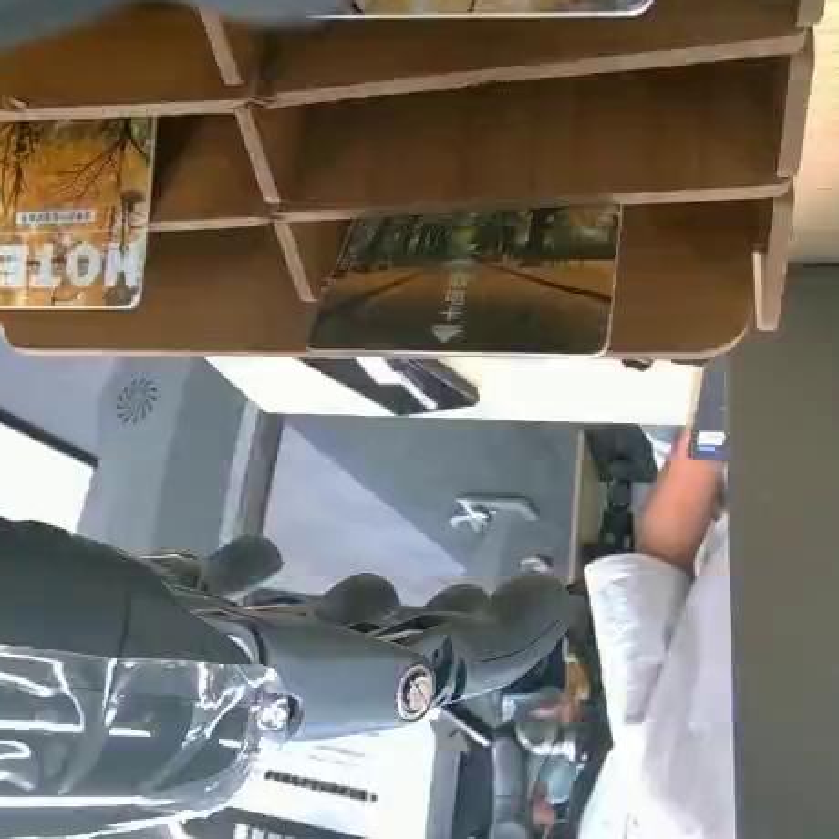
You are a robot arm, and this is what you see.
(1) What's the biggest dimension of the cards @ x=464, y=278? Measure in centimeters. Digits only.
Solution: 5.3
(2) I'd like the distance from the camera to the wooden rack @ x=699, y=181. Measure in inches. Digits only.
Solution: 5.5
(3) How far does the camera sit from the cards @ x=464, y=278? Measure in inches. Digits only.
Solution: 5.6
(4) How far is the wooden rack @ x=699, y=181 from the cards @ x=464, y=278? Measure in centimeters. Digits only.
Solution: 4.5
